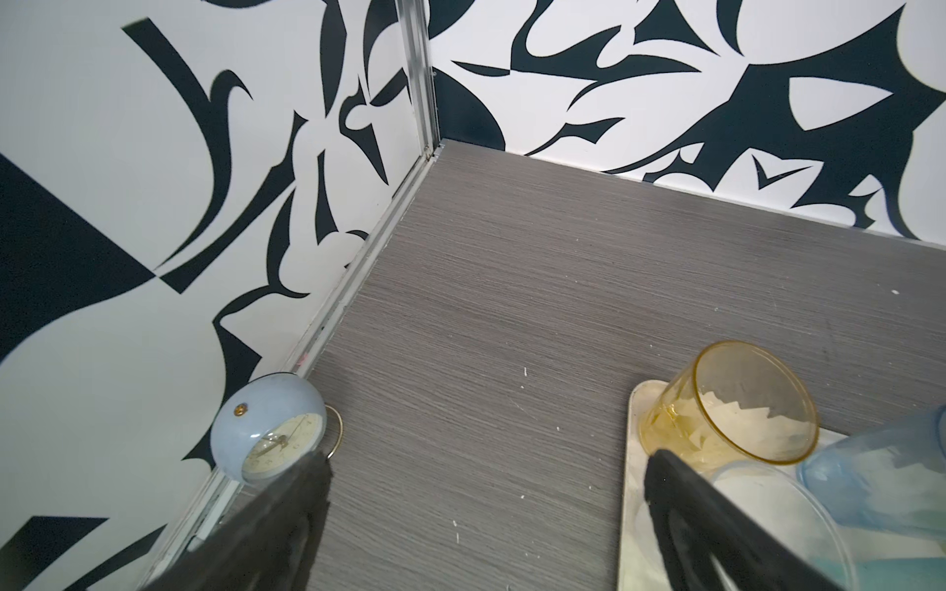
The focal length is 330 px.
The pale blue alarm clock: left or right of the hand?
Left.
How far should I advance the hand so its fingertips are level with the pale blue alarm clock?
0.133 m.
